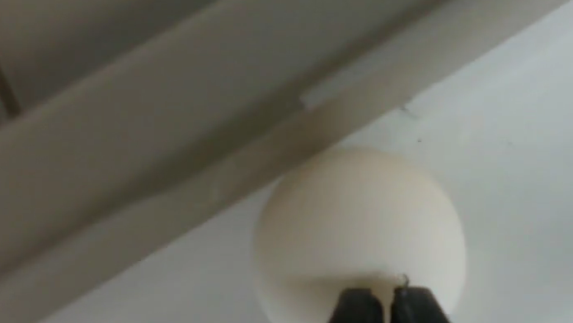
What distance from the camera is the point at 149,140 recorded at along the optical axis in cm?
7.5

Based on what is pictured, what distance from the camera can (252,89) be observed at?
7.6 centimetres

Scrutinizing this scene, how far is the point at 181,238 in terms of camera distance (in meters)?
0.169

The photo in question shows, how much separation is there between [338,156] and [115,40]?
0.071m

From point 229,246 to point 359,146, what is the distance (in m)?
0.036

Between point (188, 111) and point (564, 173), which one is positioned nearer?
point (188, 111)

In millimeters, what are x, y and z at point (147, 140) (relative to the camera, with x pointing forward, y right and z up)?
(75, -14, 2)

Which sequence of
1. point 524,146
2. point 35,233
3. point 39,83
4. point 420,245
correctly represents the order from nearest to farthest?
point 35,233, point 420,245, point 524,146, point 39,83

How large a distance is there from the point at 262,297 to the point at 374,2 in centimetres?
8.9

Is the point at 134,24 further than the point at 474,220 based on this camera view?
Yes

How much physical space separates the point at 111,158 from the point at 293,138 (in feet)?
0.182

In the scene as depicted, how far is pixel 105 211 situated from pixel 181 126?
0.46 inches

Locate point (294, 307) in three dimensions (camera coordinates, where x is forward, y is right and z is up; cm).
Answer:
(14.3, 0.2, -2.8)

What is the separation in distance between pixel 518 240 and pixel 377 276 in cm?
3.8

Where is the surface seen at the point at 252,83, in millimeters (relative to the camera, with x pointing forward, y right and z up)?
(76, -3, 8)

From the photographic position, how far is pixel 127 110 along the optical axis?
7.6 centimetres

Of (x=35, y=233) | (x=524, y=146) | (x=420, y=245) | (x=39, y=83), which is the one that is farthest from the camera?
(x=39, y=83)

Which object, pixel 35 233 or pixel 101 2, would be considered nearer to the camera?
pixel 35 233

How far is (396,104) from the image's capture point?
0.550ft

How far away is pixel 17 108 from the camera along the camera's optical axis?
19.0cm

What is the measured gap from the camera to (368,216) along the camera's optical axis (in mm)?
145

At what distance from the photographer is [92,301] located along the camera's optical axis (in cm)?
16.7

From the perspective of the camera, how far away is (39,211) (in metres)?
0.075
